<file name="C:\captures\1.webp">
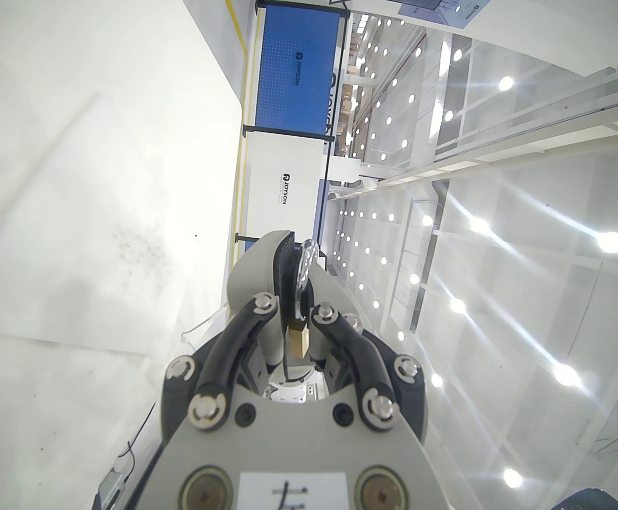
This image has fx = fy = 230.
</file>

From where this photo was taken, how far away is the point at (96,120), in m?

Roughly 0.19m from the viewpoint.

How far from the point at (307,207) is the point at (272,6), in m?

Roughly 2.40m.

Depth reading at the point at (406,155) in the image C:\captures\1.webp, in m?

It's roughly 7.09m from the lens.

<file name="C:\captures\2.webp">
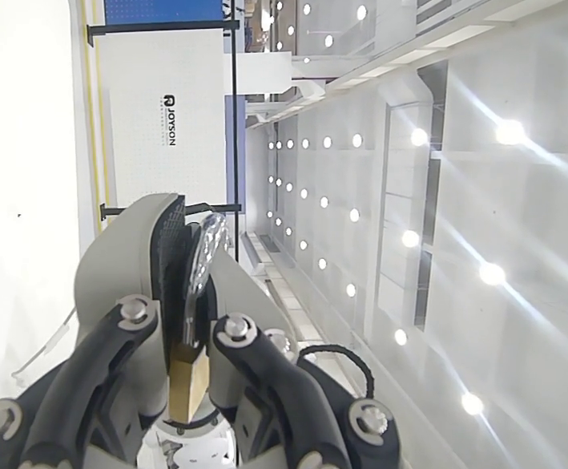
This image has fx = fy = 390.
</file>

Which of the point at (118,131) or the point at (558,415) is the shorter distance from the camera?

The point at (118,131) sits closer.

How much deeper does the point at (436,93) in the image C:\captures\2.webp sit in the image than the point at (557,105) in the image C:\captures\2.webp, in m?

The point at (436,93) in the image C:\captures\2.webp is 1.47m farther back.

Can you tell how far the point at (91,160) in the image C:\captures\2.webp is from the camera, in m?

2.78m.

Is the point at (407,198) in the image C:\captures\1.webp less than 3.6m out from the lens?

no

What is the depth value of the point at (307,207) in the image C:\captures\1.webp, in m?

Looks like 3.08m.

